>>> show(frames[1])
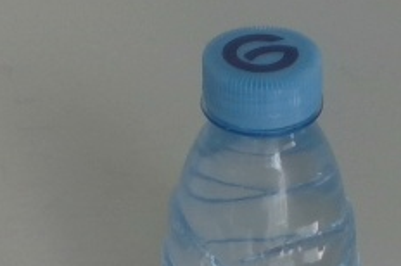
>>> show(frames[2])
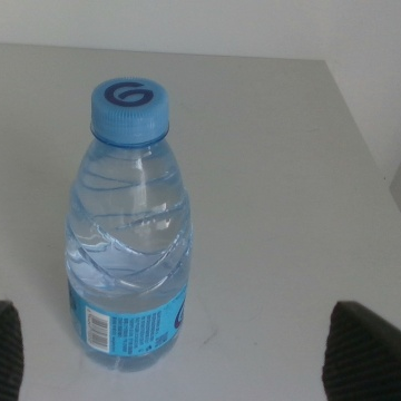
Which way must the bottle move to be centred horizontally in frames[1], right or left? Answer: Left
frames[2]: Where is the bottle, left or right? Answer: Left
